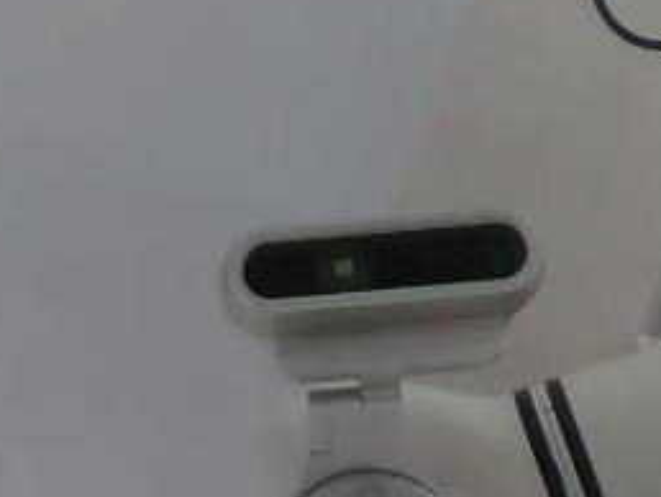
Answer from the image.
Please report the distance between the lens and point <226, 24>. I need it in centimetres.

79 centimetres

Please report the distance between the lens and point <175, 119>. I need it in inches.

31 inches

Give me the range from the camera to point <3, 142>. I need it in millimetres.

785 millimetres

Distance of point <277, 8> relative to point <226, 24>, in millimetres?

27 millimetres

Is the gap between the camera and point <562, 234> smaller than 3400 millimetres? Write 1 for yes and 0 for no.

1

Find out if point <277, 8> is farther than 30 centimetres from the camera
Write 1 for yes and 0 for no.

1

